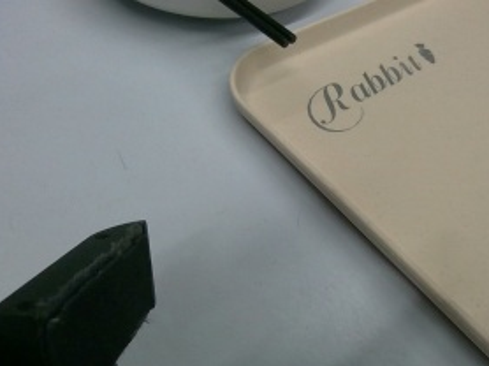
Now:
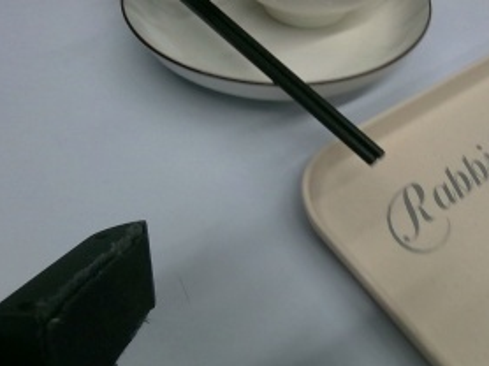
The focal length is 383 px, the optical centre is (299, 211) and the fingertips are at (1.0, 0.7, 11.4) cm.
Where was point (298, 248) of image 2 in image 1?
[226, 131]
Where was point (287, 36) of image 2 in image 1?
out of view
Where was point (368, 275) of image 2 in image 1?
[287, 144]
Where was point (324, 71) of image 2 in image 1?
out of view
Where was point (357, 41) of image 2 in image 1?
out of view
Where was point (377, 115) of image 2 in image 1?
[302, 27]
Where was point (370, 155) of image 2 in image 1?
[284, 39]
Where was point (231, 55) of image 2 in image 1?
out of view
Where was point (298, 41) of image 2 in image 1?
out of view
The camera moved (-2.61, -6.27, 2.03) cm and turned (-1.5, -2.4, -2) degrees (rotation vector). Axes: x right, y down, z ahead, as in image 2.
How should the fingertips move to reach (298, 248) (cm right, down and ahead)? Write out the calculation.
Match in image 1: (226, 131)
Lens distortion: small
With the camera's turn undone = (226, 131) rotated by (1.5, 2.4, 2) degrees = (245, 119)
Parallax in y = 119 - 248 = -129 px
Pixels from centre = 119 - 211 = -92 px
Depth = (focal length × move down - pixels from centre × move ahead) / parallax = (383 × (-6.27) - (-92) × 2.03) / (-129) = (-2401.41 - (-186.76)) / (-129) = -2214.65 / (-129) = 17.2 cm
Right of the camera = (x - centre x) × depth / focal length = (298 - 299) × 17.2 / 383 = 0.0 cm
Down from the camera = (y - centre y) × depth / focal length = (248 - 211) × 17.2 / 383 = 1.7 cm
Offset = (right, down, depth) - fingertips = (0.0, 1.7, 17.2) - (1.0, 0.7, 11.4) = (-1.0, 1.0, 5.8) cm
Between the fingers? no
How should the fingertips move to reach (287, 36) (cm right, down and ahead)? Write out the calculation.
Match in image 1: out of view, so can't triangulate
Depth by eye ≈ 23.9 cm
Right of the camera = (x - centre x) × depth / focal length = (287 - 299) × 23.9 / 383 = -0.7 cm
Down from the camera = (y - centre y) × depth / focal length = (36 - 211) × 23.9 / 383 = -10.9 cm
Offset = (right, down, depth) - fingertips = (-0.7, -10.9, 23.9) - (1.0, 0.7, 11.4) = (-1.7, -11.6, 12.5) cm
Between the fingers? no
